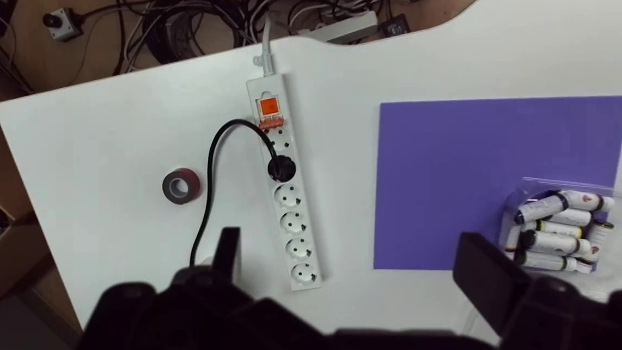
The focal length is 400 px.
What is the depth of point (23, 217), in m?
0.96
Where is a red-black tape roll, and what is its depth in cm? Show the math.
Location: (184, 175)
Endpoints: (164, 193), (198, 178)
Size in the image = √((198 - 164)² + (193 - 178)²) = 37 px
Physical size ≈ 5.6 cm
Distance = focal length · physical size / size in the image = 400 · 5.6 / 37 = 60.5 cm
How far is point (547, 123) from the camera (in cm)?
54.7
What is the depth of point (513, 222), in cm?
56.7
